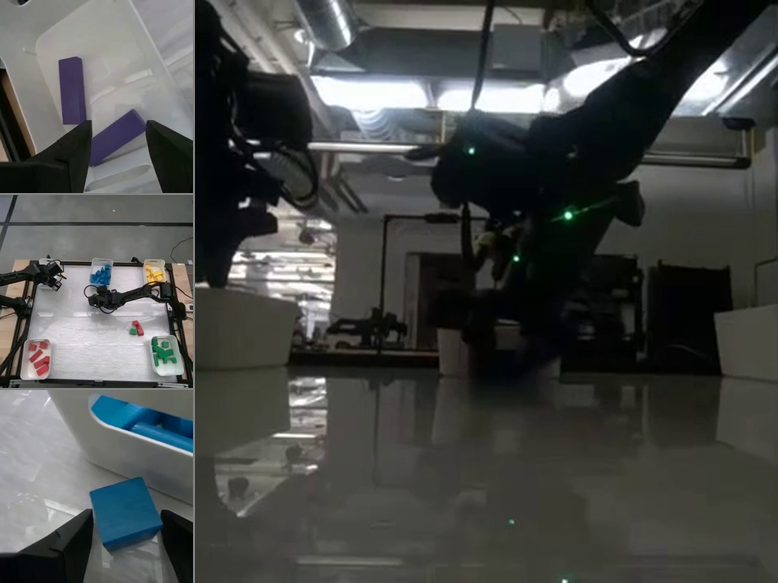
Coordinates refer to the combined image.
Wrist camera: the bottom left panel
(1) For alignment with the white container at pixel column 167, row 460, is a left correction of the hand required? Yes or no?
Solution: no
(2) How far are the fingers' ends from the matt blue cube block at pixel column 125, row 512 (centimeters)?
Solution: 2.3
